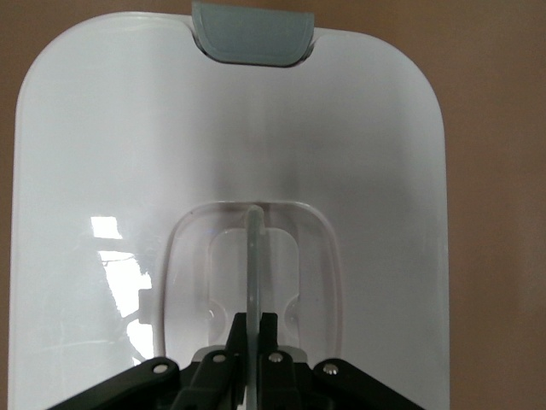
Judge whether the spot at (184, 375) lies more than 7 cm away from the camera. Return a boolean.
True

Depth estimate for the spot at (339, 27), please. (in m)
That's 0.337 m.

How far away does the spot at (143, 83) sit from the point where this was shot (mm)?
About 177 mm from the camera.

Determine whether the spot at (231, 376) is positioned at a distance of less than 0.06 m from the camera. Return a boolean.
False

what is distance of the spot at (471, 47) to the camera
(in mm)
Looks like 369 mm.

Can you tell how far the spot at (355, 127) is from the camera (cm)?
About 19.1 cm from the camera.

